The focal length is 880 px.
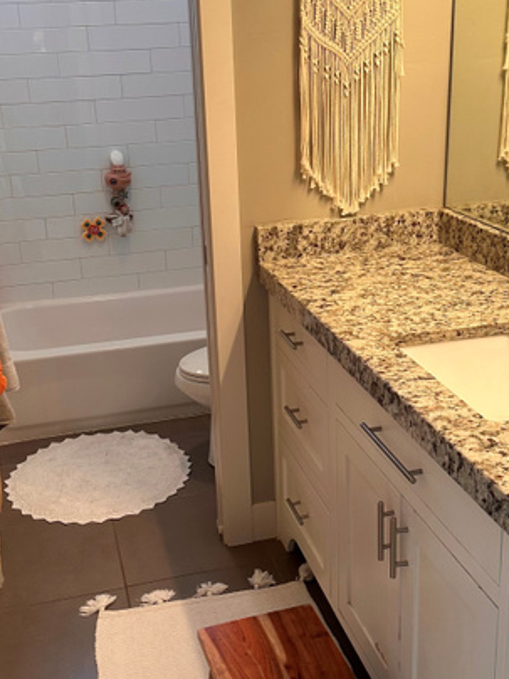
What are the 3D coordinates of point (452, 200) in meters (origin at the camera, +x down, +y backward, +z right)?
(-0.42, -2.67, 0.60)

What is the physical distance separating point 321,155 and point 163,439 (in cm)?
150

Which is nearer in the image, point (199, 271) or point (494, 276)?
point (494, 276)

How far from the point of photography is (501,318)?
208 cm

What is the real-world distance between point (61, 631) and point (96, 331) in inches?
78.6

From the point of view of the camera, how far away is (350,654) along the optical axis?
2.34 metres

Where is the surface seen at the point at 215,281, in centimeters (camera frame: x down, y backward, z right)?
(-17, -260, -11)

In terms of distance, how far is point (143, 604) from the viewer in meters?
2.57

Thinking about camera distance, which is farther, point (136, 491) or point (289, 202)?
point (136, 491)

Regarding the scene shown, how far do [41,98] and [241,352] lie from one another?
197 cm

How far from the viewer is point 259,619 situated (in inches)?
80.4

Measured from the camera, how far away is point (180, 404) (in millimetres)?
3777

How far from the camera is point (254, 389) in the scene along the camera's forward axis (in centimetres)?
275

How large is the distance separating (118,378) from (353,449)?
1.82m

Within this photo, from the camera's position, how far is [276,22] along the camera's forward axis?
2.41 meters

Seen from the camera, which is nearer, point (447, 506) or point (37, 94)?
point (447, 506)

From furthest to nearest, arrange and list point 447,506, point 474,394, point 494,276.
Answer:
1. point 494,276
2. point 474,394
3. point 447,506

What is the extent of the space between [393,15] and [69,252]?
7.22 ft

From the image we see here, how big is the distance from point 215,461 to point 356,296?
34.8 inches

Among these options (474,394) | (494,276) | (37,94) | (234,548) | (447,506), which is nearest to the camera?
(447,506)

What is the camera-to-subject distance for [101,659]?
236cm

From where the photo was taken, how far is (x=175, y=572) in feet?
8.93

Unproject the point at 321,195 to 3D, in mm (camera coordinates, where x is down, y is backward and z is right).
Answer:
(-424, -2593, 198)
